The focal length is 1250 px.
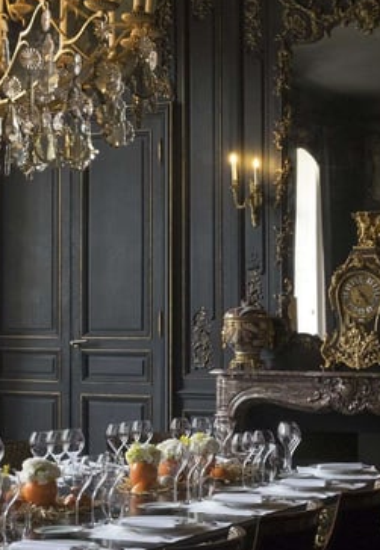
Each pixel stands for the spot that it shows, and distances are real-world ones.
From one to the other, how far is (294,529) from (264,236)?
15.2 feet

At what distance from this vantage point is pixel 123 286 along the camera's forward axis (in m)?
8.83

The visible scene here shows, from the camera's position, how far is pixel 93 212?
29.5ft

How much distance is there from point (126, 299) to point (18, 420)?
4.20 feet

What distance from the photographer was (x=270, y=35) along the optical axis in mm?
8320

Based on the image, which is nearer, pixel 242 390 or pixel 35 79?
pixel 35 79

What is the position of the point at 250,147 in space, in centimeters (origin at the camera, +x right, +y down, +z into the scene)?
(40, -85, 836)

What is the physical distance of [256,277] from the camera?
829 cm

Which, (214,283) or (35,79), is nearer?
(35,79)

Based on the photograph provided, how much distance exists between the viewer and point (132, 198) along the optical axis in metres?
8.84

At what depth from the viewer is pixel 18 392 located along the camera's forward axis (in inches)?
362

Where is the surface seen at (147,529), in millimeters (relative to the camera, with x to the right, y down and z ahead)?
(-141, 849, 4140)

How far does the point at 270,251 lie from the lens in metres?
8.23

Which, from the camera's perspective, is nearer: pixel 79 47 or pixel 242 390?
pixel 79 47

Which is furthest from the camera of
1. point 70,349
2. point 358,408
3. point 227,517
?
point 70,349

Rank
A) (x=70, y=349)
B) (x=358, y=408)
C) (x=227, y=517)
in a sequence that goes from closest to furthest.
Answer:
(x=227, y=517), (x=358, y=408), (x=70, y=349)

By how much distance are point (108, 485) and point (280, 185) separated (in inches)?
175

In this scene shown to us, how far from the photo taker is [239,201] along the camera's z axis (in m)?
8.35

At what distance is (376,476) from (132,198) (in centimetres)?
360

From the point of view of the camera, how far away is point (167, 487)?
506 cm

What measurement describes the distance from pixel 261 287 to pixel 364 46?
1.70 meters

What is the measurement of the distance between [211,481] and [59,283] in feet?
13.9

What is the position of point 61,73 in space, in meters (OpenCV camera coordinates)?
(-0.51, -0.80, 5.02)
